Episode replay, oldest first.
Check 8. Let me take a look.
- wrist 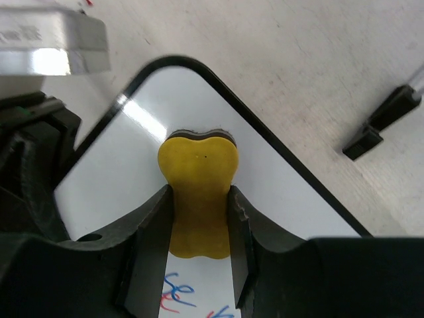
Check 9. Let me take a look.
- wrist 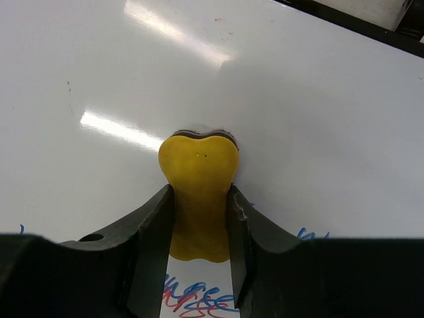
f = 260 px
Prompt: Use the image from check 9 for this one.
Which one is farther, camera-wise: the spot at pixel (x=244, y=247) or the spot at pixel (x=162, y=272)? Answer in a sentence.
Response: Looking at the spot at pixel (x=244, y=247) and the spot at pixel (x=162, y=272), the one further back is the spot at pixel (x=162, y=272).

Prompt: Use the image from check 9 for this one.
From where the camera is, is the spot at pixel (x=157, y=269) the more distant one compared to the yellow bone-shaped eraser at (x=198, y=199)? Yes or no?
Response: No.

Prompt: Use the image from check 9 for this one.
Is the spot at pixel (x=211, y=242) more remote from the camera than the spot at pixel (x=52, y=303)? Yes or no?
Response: Yes.

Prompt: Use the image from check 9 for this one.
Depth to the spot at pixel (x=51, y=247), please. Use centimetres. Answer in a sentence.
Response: The spot at pixel (x=51, y=247) is at a depth of 4.0 cm.

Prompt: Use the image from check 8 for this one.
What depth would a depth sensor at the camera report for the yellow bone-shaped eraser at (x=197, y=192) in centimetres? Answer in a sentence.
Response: The yellow bone-shaped eraser at (x=197, y=192) is at a depth of 13.5 cm.

